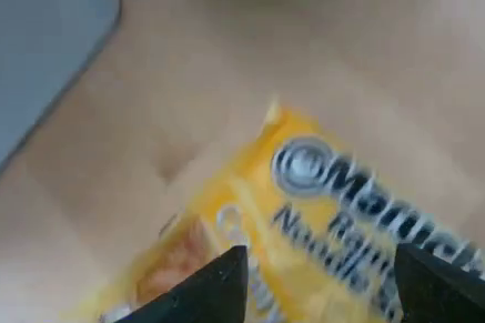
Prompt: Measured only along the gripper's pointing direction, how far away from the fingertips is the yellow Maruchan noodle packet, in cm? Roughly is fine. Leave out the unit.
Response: 4

